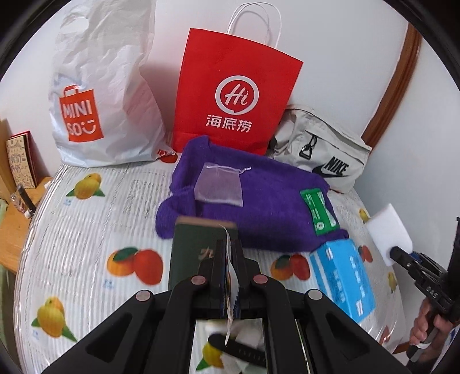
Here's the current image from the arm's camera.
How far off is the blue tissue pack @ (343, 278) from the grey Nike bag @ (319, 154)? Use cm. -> about 30.3 cm
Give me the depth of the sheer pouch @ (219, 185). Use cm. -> about 33.2 cm
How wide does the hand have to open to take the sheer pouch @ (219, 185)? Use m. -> about 0.087 m
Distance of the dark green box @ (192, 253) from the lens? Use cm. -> about 18.3 cm
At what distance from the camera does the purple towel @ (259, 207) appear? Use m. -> about 0.335 m
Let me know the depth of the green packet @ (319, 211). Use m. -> about 0.360 m
